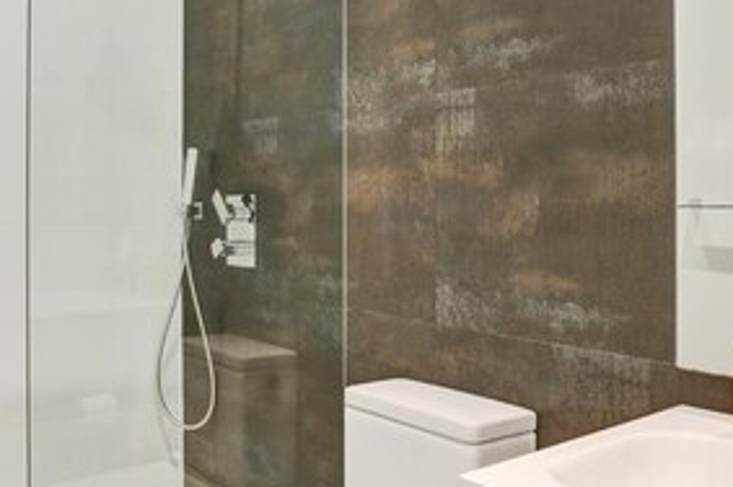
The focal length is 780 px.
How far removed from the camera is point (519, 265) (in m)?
1.67

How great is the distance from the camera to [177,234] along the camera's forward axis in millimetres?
2002

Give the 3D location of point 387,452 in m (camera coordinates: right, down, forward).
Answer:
(0.04, 0.45, 1.71)

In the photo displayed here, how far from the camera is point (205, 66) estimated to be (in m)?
2.05

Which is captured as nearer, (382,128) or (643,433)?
(643,433)

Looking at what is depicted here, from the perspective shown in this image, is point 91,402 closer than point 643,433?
No

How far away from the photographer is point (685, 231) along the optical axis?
4.56ft

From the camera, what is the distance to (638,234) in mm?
1453

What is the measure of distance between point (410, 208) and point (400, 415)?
511 mm

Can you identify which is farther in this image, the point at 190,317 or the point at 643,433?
the point at 190,317

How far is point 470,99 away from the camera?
1.75m

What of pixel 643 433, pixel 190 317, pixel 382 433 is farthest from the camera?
pixel 190 317

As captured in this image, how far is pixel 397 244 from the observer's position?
1956mm

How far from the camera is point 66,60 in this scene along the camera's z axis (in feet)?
6.04

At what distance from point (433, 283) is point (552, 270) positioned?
0.35 metres

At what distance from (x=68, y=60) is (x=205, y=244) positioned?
0.56 m

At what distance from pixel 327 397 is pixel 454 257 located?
58 cm

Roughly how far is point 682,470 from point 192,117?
138cm

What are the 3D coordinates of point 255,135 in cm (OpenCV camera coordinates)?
(-30, -29, 209)

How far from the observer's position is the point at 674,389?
1419 mm

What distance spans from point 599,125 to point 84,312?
128cm

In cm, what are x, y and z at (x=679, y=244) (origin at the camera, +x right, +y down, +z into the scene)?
(55, 0, 140)

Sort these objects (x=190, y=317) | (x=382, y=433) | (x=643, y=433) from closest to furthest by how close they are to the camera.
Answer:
(x=643, y=433) → (x=382, y=433) → (x=190, y=317)
